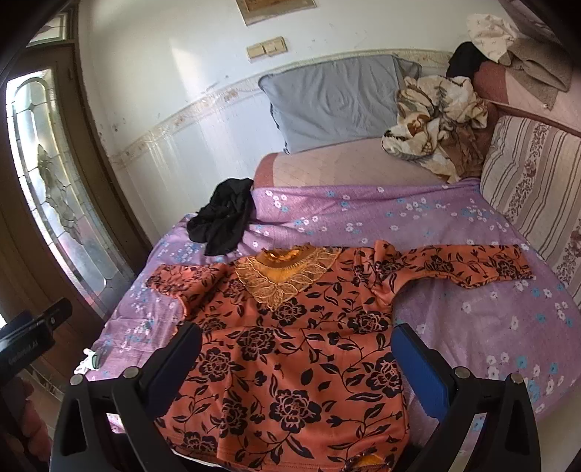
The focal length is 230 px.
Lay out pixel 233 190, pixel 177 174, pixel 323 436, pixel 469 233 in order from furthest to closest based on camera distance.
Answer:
pixel 177 174
pixel 233 190
pixel 469 233
pixel 323 436

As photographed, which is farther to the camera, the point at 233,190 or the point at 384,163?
the point at 233,190

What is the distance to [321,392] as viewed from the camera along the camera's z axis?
0.877 ft

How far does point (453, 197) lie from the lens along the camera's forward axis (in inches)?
24.12

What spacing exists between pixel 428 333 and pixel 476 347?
93mm

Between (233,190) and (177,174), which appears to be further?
(177,174)

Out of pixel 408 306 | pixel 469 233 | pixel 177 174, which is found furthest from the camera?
pixel 177 174

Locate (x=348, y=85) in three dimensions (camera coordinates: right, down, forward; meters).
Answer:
(0.221, -0.593, 0.727)

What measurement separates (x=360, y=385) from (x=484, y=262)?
14.73 inches

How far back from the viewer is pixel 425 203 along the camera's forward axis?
2.103 feet

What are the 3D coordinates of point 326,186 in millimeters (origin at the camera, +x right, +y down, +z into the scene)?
(120, -169, 746)

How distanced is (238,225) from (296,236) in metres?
0.23

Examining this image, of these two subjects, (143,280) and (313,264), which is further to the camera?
(143,280)

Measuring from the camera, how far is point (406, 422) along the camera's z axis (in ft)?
0.64

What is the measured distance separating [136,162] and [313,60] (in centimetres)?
109.7

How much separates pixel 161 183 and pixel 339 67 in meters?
1.09

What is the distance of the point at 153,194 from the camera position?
3.899 feet

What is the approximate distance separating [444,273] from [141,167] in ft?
4.81

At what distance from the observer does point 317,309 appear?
42.5cm

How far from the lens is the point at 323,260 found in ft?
1.78

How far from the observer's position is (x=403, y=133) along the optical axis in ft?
2.27

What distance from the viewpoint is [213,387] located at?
1.021 ft

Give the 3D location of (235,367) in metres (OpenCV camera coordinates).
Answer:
(-0.091, 0.213, 0.320)
